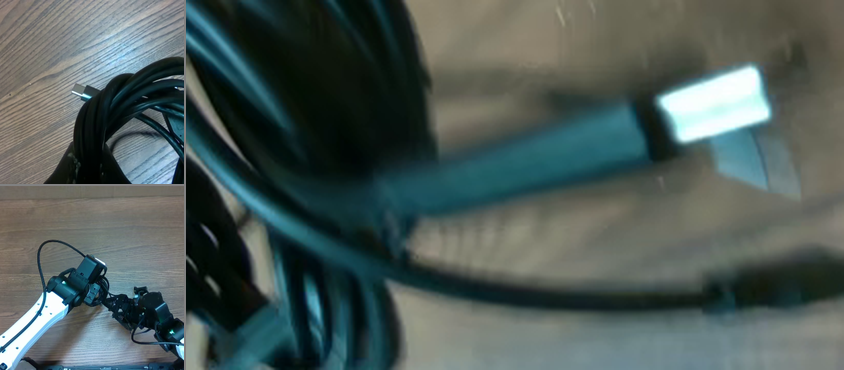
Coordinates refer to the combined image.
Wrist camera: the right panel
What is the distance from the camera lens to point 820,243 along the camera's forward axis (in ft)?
0.58

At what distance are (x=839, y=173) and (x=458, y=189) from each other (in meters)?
0.11

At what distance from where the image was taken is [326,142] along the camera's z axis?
0.10 metres

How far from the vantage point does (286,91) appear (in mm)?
98

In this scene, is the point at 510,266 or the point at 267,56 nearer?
the point at 267,56

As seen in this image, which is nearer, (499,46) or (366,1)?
(366,1)

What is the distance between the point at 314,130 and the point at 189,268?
0.229 feet

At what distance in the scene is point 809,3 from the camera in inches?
6.26

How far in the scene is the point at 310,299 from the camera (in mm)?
120

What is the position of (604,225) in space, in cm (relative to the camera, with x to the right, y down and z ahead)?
(3.5, 1.6, 26.3)

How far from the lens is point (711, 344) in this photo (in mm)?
226

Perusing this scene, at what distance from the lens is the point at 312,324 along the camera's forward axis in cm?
12.3

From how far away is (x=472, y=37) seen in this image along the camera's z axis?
0.32m

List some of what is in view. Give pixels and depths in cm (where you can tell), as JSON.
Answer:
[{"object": "flat silvery plug", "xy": [711, 108]}, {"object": "thin black plug", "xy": [793, 276], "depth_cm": 18.7}, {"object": "cables", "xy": [259, 76]}]

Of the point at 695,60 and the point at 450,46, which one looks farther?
the point at 450,46

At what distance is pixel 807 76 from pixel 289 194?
127 mm

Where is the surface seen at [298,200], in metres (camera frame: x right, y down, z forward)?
(-0.033, 0.002, 0.101)
